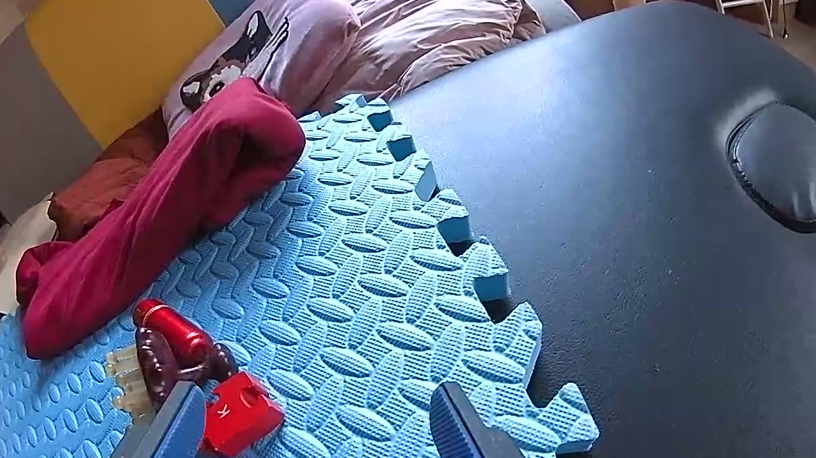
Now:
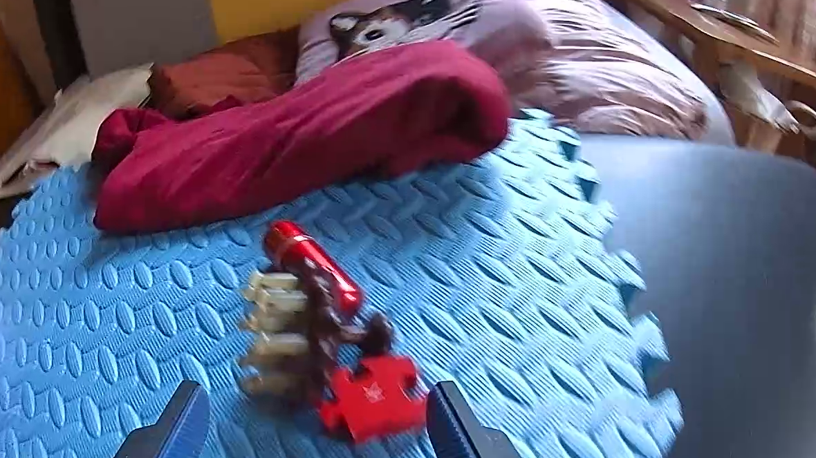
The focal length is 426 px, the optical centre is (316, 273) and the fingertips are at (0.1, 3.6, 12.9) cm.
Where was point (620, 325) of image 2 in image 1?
[446, 262]
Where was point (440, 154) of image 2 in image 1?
[253, 186]
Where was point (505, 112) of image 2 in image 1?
[293, 123]
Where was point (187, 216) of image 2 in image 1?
[88, 324]
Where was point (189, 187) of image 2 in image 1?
[81, 300]
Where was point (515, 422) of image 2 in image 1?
[355, 393]
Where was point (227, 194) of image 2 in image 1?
[108, 294]
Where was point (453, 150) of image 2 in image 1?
[261, 178]
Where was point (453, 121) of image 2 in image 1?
[241, 158]
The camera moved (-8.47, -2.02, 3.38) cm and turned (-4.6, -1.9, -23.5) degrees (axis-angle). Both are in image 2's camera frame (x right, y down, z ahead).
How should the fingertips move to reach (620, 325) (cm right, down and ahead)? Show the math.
Same point in image 1: (446, 262)
Lens distortion: too large to triangulate
Estimated depth: about 18.1 cm
Right of the camera: about 16.0 cm
Down from the camera: about 2.7 cm
Offset = (right, down, depth) - fingertips = (16.0, 2.7, 18.1) - (0.1, 3.6, 12.9) = (15.9, -0.9, 5.2) cm
Is that point where the fingertips would close? no
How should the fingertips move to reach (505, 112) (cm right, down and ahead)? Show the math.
Same point in image 1: (293, 123)
Lens distortion: too large to triangulate
Estimated depth: about 23.4 cm
Right of the camera: about 11.8 cm
Down from the camera: about -10.1 cm
Offset = (right, down, depth) - fingertips = (11.8, -10.1, 23.4) - (0.1, 3.6, 12.9) = (11.7, -13.7, 10.5) cm
Is that point where the fingertips would close? no
